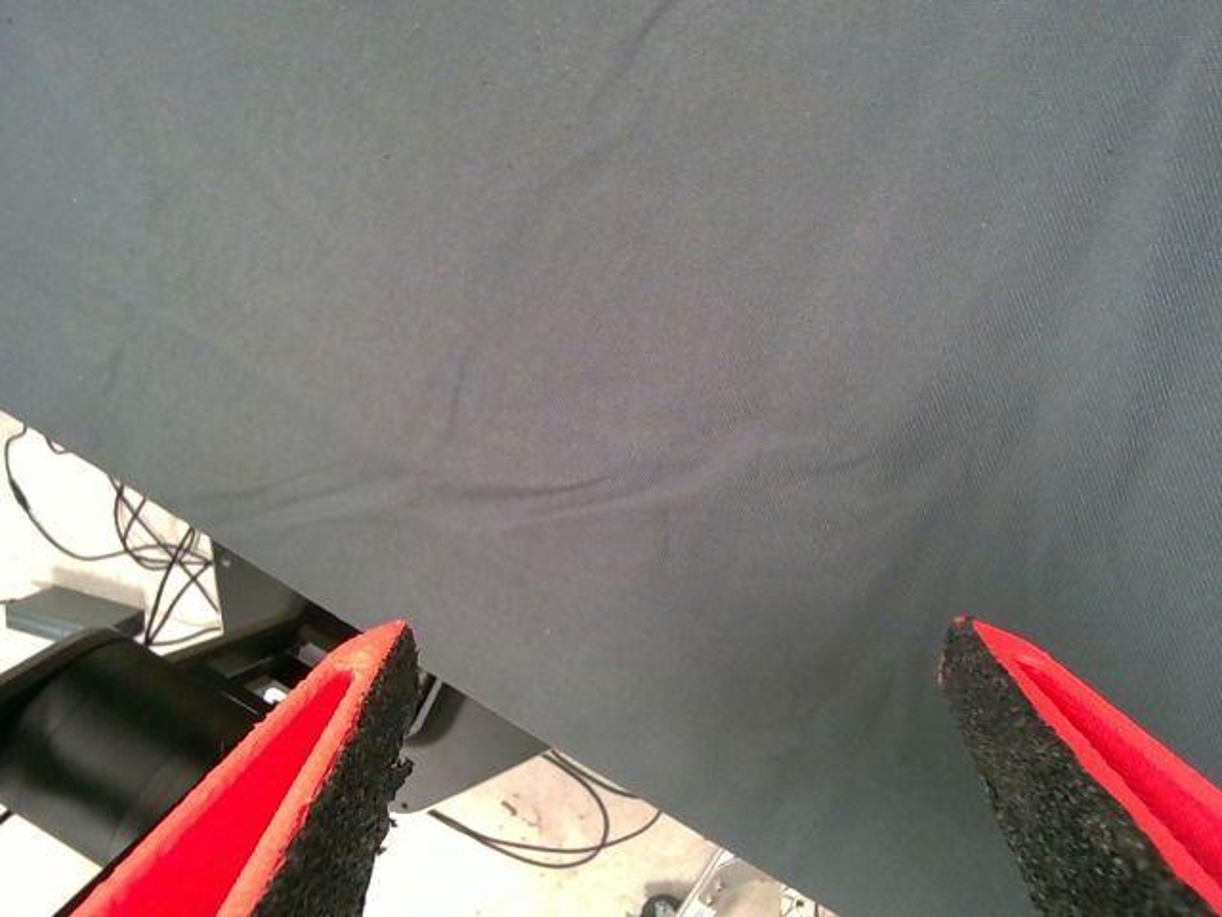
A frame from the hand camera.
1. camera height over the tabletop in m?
0.214
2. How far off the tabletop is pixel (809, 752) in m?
0.000
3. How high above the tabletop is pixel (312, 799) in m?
0.161
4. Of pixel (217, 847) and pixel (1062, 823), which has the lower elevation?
pixel (1062, 823)
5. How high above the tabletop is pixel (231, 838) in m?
0.166
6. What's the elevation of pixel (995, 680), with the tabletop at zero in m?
0.128
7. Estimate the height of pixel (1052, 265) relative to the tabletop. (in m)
0.000
